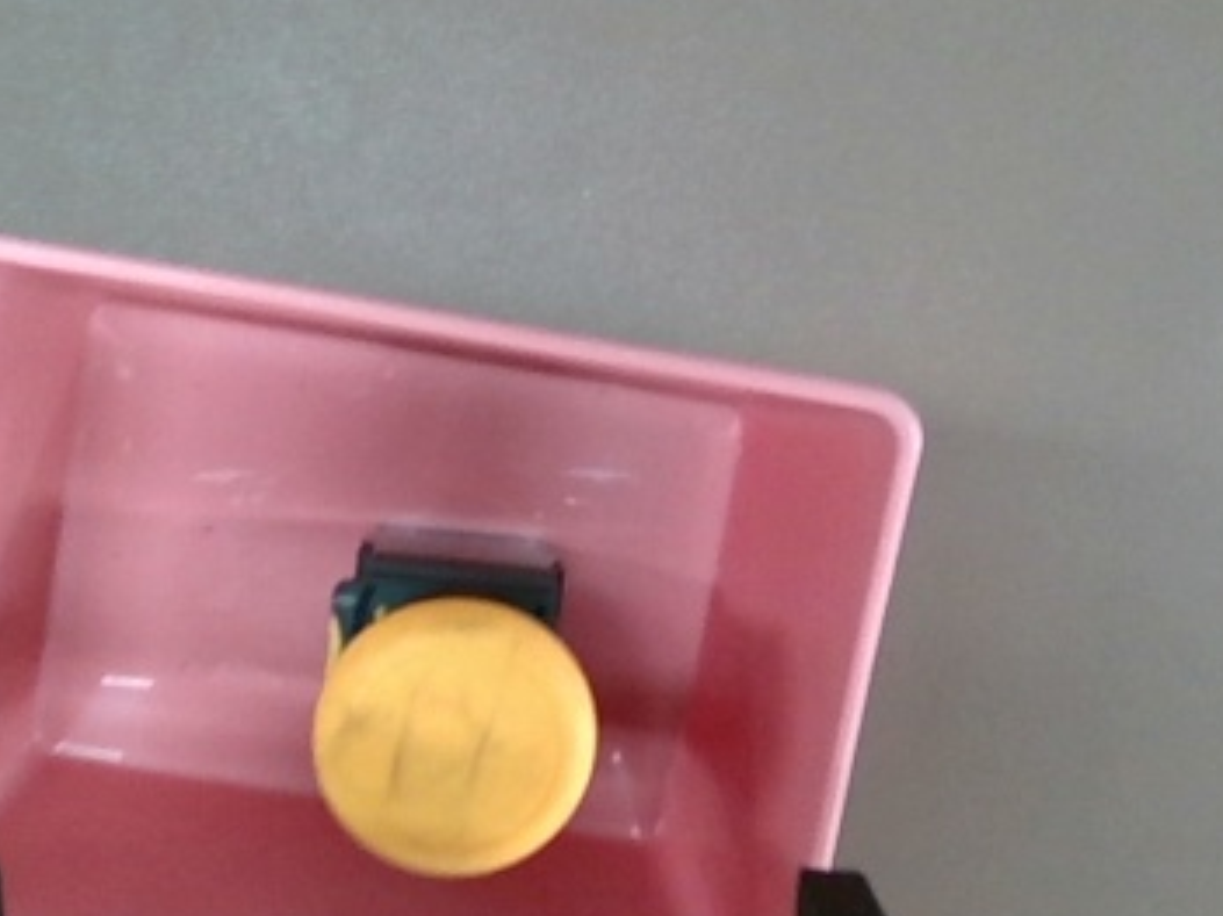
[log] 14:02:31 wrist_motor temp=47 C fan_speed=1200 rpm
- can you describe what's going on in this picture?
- a pink container with a rounded corner sits on a plain grey surface, seen from above. inside it is a round yellow disc-like top on something dark, and there are bits of black at the bottom edge of the view.
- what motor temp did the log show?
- 47 c
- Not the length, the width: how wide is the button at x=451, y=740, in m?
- Around 0.038 meters
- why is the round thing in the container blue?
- it's actually yellow, not blue.
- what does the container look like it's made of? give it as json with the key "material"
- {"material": "plastic"}
